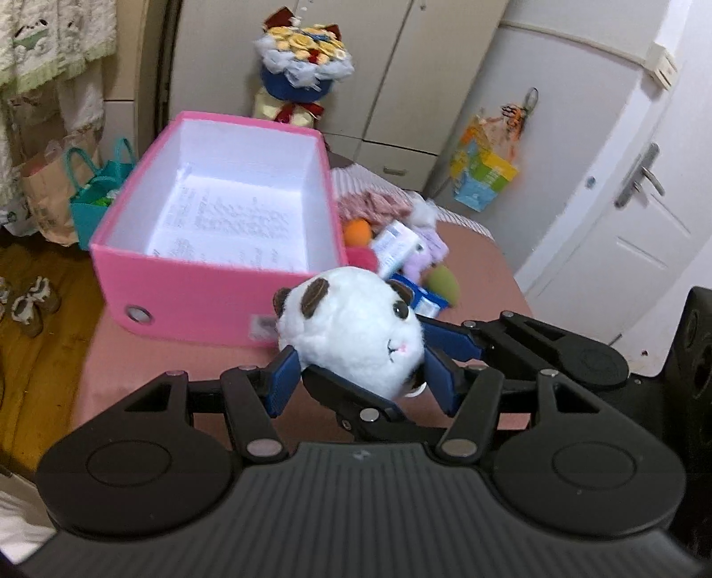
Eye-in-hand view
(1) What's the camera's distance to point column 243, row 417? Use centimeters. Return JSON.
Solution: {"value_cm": 7.1}
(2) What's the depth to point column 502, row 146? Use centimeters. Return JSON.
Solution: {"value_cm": 85.2}
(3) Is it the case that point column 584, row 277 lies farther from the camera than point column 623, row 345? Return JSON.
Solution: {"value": false}
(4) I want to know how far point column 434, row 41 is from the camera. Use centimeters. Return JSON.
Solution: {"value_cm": 89.9}
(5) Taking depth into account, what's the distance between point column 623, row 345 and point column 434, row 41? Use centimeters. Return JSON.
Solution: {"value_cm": 155.7}
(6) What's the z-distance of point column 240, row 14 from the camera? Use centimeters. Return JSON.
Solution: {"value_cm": 70.2}
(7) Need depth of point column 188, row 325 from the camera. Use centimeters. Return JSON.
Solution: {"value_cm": 25.4}
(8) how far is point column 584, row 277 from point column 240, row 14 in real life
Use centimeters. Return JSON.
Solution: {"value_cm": 132.6}
